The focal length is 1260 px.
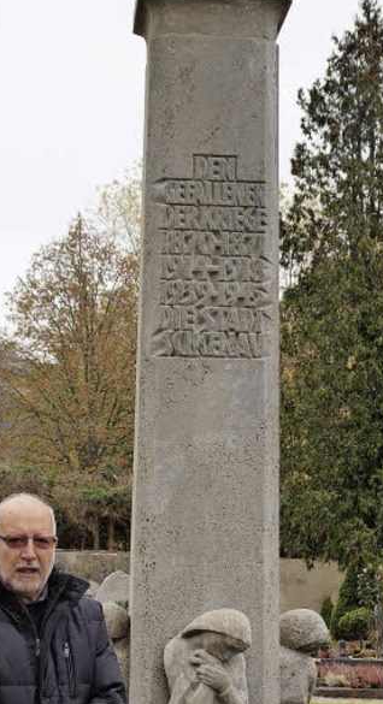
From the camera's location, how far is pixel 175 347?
5.26 metres

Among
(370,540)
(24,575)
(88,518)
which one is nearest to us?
(24,575)

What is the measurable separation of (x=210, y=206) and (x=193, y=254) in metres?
0.22

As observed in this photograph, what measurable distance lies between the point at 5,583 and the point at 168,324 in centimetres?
190

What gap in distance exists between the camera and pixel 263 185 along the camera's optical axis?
17.5ft

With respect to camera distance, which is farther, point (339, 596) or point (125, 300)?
point (125, 300)

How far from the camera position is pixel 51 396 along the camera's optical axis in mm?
33373

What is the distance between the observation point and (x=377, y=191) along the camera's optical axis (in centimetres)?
2670

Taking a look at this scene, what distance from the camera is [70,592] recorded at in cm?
368

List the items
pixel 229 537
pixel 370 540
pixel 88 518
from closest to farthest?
pixel 229 537 → pixel 370 540 → pixel 88 518

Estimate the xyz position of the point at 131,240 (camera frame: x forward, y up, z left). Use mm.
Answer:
(36572, 3208, 1704)

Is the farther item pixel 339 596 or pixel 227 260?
pixel 339 596

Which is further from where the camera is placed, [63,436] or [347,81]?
[63,436]

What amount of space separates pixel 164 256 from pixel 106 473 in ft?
83.9

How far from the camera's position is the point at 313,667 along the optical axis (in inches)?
213

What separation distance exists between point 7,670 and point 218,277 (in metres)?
2.25

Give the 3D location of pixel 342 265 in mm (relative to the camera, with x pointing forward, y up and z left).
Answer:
(25882, 1773, -3097)

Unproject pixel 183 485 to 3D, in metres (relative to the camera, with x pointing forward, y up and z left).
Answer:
(5.19, -0.55, 0.03)

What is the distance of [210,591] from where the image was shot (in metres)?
5.13

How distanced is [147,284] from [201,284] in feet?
0.74

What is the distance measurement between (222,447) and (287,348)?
21067 millimetres

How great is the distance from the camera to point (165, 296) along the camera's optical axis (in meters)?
5.27

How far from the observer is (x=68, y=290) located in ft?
113
